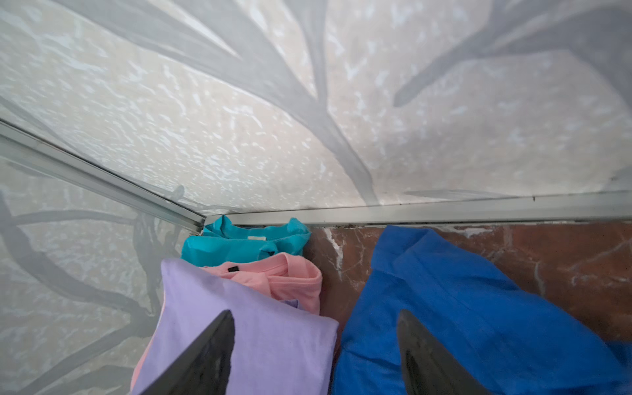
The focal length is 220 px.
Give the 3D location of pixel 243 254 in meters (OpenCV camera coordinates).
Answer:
(-0.100, 0.076, 0.310)

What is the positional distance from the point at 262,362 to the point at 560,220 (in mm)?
282

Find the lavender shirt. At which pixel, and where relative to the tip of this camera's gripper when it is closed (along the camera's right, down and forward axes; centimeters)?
[255,341], offset (-5.2, 7.0, 10.4)

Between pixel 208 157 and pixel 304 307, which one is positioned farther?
pixel 208 157

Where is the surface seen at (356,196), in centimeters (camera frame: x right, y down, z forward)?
(5.4, 0.0, 28.4)

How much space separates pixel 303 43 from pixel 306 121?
0.063 m

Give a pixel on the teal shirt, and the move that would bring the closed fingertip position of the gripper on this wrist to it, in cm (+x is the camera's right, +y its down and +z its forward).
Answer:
[239,246], offset (-10.8, 1.6, 22.7)

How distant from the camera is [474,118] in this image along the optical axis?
0.158 meters

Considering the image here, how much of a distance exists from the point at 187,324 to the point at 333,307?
0.519ft

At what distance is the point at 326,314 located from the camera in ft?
0.792

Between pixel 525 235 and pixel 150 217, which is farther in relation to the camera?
pixel 150 217

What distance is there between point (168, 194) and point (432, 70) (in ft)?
1.472

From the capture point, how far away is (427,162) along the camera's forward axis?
0.205 metres

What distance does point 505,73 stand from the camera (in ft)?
0.425

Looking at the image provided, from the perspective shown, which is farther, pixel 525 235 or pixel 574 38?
pixel 525 235

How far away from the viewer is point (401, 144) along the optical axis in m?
0.194

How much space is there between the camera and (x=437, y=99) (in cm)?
15.2

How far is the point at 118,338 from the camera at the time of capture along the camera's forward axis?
0.381 meters

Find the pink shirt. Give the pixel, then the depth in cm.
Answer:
[290,274], 25.2 cm

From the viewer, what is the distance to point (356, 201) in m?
0.296
